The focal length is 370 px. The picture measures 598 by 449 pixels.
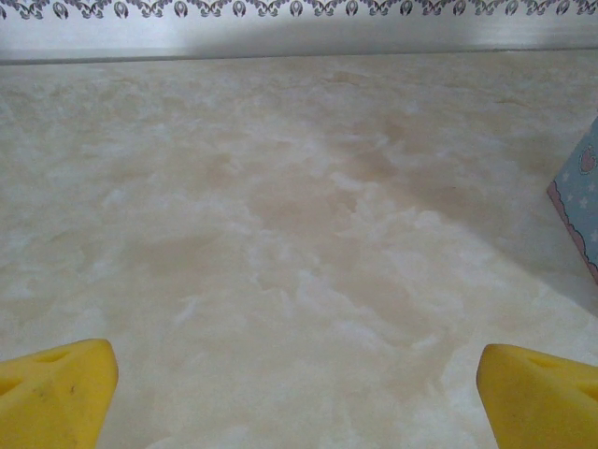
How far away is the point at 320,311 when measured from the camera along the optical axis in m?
0.187

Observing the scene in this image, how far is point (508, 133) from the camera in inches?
11.96

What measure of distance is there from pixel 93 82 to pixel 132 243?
0.225 meters

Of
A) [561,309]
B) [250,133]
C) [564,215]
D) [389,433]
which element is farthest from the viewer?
[250,133]

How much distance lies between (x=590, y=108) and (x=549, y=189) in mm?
155

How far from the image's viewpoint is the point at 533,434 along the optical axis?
0.074 metres

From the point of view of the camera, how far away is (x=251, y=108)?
0.322 metres

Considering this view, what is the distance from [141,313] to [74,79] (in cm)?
29.0

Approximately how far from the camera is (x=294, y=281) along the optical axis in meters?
0.199

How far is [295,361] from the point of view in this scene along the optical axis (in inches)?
6.64

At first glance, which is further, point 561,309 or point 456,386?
point 561,309

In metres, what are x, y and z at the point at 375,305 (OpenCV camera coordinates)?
(0.042, 0.040, 0.190)

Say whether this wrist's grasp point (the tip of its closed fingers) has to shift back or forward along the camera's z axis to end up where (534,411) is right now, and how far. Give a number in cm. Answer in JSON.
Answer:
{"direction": "back", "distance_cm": 2.0}

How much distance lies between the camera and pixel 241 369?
0.166m

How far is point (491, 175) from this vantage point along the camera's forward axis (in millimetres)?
265

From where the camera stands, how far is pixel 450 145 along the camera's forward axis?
0.289 meters

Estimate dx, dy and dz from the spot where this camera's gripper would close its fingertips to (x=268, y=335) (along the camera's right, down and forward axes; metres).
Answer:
(-0.013, 0.018, 0.084)

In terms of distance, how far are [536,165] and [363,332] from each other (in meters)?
0.203

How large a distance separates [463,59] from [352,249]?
0.315m

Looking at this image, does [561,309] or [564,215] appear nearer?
[561,309]

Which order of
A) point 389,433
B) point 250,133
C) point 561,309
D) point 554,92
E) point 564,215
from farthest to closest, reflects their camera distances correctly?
point 554,92 > point 250,133 > point 564,215 > point 561,309 > point 389,433

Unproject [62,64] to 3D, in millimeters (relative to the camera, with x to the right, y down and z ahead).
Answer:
(-247, -175, 388)

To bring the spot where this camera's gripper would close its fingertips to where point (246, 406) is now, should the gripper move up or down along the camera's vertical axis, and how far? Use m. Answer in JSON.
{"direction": "down", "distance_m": 0.041}

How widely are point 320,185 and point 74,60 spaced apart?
0.330 meters

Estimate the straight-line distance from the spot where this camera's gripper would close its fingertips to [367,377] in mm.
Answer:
84

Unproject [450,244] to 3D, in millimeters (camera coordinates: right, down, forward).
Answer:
(94, 10, 219)

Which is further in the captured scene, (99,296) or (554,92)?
(554,92)
